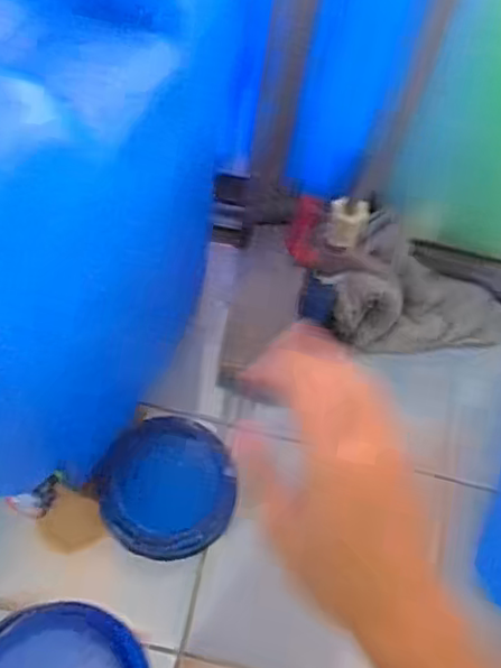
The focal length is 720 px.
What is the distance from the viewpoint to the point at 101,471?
0.626 meters

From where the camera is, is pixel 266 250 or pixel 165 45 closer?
pixel 165 45

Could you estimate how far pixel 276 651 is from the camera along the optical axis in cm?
60.2

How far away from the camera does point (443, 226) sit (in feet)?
2.316

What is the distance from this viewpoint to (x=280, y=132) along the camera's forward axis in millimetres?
662

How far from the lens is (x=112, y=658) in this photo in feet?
1.488

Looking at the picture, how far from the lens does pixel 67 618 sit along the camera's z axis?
1.449 ft

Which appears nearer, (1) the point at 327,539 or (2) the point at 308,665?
(1) the point at 327,539

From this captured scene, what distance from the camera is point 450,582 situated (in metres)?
0.644

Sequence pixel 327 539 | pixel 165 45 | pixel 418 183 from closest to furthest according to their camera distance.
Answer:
pixel 327 539
pixel 165 45
pixel 418 183

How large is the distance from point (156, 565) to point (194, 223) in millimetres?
296

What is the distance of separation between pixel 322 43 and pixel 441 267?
256mm

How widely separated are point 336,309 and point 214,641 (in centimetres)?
31.5

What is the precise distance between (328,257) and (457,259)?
17.0 cm

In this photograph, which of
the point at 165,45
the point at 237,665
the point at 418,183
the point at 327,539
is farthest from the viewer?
the point at 418,183

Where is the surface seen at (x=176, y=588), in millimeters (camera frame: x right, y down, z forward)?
(-63, 217, 616)

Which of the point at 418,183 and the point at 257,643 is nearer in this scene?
the point at 257,643

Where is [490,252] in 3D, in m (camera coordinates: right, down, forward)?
(0.229, -0.078, 0.704)

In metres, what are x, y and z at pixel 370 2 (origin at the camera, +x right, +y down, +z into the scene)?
(0.089, -0.248, 0.543)

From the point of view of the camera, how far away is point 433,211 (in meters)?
0.702

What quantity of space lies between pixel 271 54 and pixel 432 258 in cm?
26.0

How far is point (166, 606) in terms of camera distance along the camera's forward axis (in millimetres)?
609

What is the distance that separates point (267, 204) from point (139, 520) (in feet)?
1.081
